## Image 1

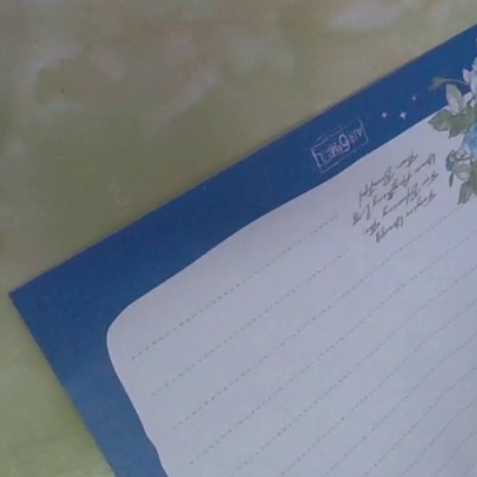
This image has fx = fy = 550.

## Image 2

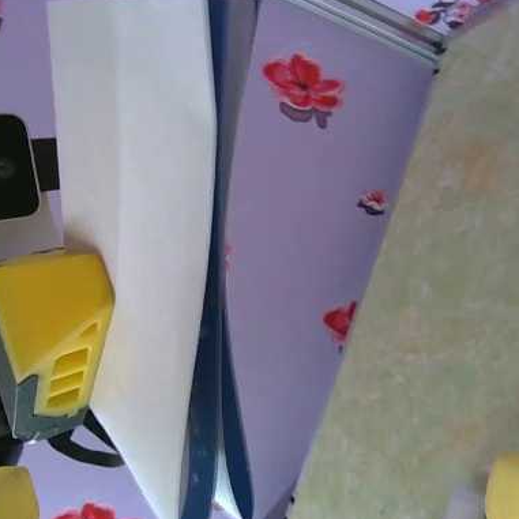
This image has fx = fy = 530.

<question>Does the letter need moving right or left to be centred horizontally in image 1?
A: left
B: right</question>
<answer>A</answer>
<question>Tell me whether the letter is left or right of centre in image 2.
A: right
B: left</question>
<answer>B</answer>
